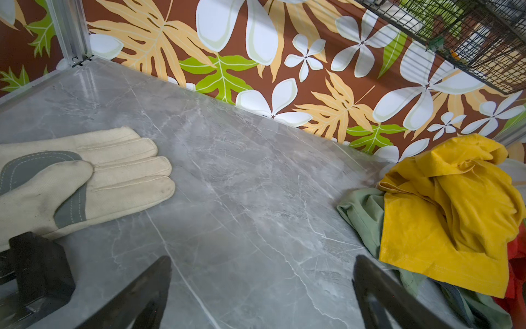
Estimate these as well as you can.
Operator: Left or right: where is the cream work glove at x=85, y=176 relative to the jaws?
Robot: left
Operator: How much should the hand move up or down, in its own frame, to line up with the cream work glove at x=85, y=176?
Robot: 2.6 cm down
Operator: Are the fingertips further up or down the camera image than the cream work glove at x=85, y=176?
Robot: down
